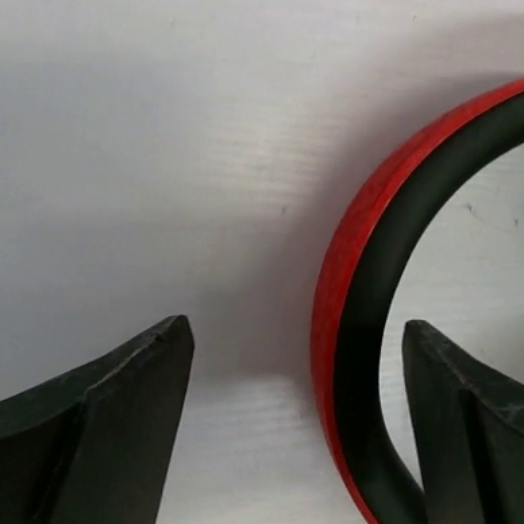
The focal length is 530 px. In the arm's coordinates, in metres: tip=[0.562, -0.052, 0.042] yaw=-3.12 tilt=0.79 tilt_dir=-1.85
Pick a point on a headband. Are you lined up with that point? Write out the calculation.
Headband: pixel (351, 308)
Going straight down, the gripper lands at: (280, 316)
Error right in the image ≈ 0.013 m
Error up in the image ≈ 0.008 m
Image right, in the arm's axes = (cos(yaw), sin(yaw)) = (cos(-3.12), sin(-3.12)) = (-1.000, -0.022)
Image up, in the arm's axes = (-sin(yaw), cos(yaw)) = (0.022, -1.000)
Move = error right × image right + error up × image up = 0.013 × (-1.000, -0.022) + 0.008 × (0.022, -1.000) = (-0.013, -0.008) m
Target = tip + move = (0.562, -0.052) + (-0.013, -0.008) = (0.549, -0.060) m
Length of the move = √((-0.013)² + (-0.008)²) = 0.015 m
Lined up (within 0.02 m)? 0.015 < 0.02, so yes
